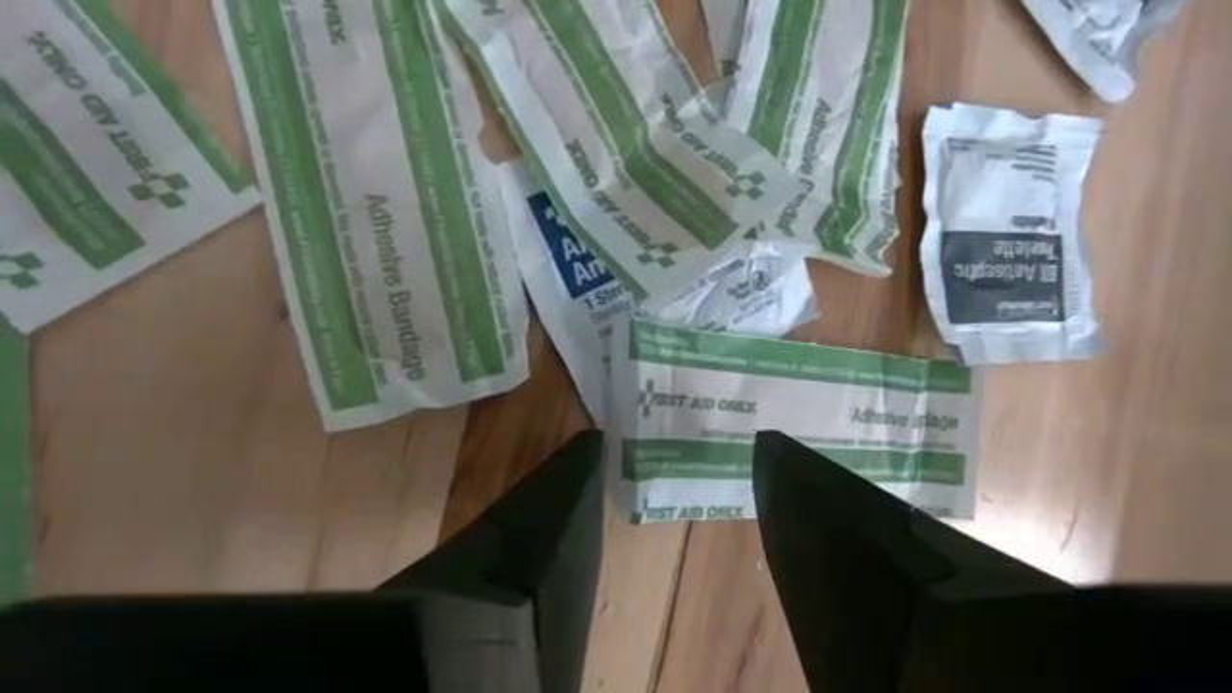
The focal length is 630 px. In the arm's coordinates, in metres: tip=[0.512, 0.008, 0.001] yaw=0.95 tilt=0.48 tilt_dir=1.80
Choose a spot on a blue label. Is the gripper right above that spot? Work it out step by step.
Blue label: pixel (584, 272)
Going straight down, the gripper lands at: (678, 446)
Offset right in the image ≈ -0.019 m
Offset up in the image ≈ 0.031 m
Image right, in the arm's axes = (cos(yaw), sin(yaw)) = (cos(0.95), sin(0.95)) = (0.582, 0.813)
Image up, in the arm's axes = (-sin(yaw), cos(yaw)) = (-0.813, 0.582)
Move = offset right · image right + offset up · image up = -0.019 · (0.582, 0.813) + 0.031 · (-0.813, 0.582) = (-0.036, 0.003) m
Target = tip + move = (0.512, 0.008) + (-0.036, 0.003) = (0.476, 0.011) m
Length of the move = √((-0.036)² + 0.003²) = 0.036 m
Lined up (within 0.02 m)? 0.036 ≥ 0.02, so no
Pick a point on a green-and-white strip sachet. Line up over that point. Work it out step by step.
Green-and-white strip sachet: pixel (357, 93)
Going straight down, the gripper lands at: (678, 446)
Offset right in the image ≈ -0.054 m
Offset up in the image ≈ 0.056 m
Image right, in the arm's axes = (cos(yaw), sin(yaw)) = (cos(0.95), sin(0.95)) = (0.582, 0.813)
Image up, in the arm's axes = (-sin(yaw), cos(yaw)) = (-0.813, 0.582)
Move = offset right · image right + offset up · image up = -0.054 · (0.582, 0.813) + 0.056 · (-0.813, 0.582) = (-0.077, -0.011) m
Target = tip + move = (0.512, 0.008) + (-0.077, -0.011) = (0.435, -0.003) m
Length of the move = √((-0.077)² + (-0.011)²) = 0.078 m
Lined up to begin with (within 0.02 m)? 0.078 ≥ 0.02, so no
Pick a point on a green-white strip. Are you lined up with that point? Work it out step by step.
Green-white strip: pixel (665, 345)
Going straight down, the gripper lands at: (678, 446)
Offset right in the image ≈ -0.003 m
Offset up in the image ≈ 0.018 m
Image right, in the arm's axes = (cos(yaw), sin(yaw)) = (cos(0.95), sin(0.95)) = (0.582, 0.813)
Image up, in the arm's axes = (-sin(yaw), cos(yaw)) = (-0.813, 0.582)
Move = offset right · image right + offset up · image up = -0.003 · (0.582, 0.813) + 0.018 · (-0.813, 0.582) = (-0.016, 0.008) m
Target = tip + move = (0.512, 0.008) + (-0.016, 0.008) = (0.496, 0.016) m
Length of the move = √((-0.016)² + 0.008²) = 0.018 m
Lined up (within 0.02 m)? 0.018 < 0.02, so yes
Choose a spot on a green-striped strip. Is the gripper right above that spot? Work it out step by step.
Green-striped strip: pixel (262, 41)
Going straight down, the gripper lands at: (678, 446)
Offset right in the image ≈ -0.066 m
Offset up in the image ≈ 0.061 m
Image right, in the arm's axes = (cos(yaw), sin(yaw)) = (cos(0.95), sin(0.95)) = (0.582, 0.813)
Image up, in the arm's axes = (-sin(yaw), cos(yaw)) = (-0.813, 0.582)
Move = offset right · image right + offset up · image up = -0.066 · (0.582, 0.813) + 0.061 · (-0.813, 0.582) = (-0.088, -0.018) m
Target = tip + move = (0.512, 0.008) + (-0.088, -0.018) = (0.424, -0.010) m
Length of the move = √((-0.088)² + (-0.018)²) = 0.090 m
Lined up (within 0.02 m)? 0.090 ≥ 0.02, so no
